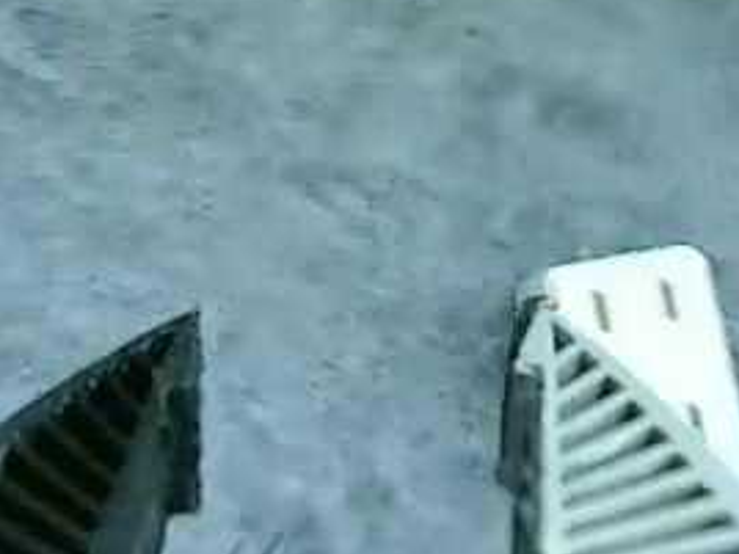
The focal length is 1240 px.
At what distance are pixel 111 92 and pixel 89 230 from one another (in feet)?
0.08

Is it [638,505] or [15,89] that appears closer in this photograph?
[638,505]

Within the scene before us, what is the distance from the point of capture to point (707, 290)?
22.2 cm

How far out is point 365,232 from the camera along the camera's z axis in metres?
0.23

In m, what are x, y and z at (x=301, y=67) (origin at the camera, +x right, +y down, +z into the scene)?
(-0.012, -0.038, 0.227)

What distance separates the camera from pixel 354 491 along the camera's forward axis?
0.724 ft

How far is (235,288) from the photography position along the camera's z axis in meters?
0.22

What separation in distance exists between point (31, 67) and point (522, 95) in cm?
9.2

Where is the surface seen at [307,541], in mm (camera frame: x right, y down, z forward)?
(-11, 45, 218)

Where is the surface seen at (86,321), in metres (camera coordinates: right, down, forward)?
(-0.049, 0.008, 0.212)

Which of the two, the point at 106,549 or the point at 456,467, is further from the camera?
the point at 456,467

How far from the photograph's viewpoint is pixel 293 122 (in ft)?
0.74

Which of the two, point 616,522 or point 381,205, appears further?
point 381,205

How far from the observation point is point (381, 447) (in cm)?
22.3

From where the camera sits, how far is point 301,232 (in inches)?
8.79

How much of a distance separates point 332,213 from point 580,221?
0.05m

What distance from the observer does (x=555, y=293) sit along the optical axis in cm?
21.8

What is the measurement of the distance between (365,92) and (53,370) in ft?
0.25

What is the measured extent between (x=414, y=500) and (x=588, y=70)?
0.09m

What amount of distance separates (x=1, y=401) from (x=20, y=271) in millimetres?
22

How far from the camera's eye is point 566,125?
0.24 metres
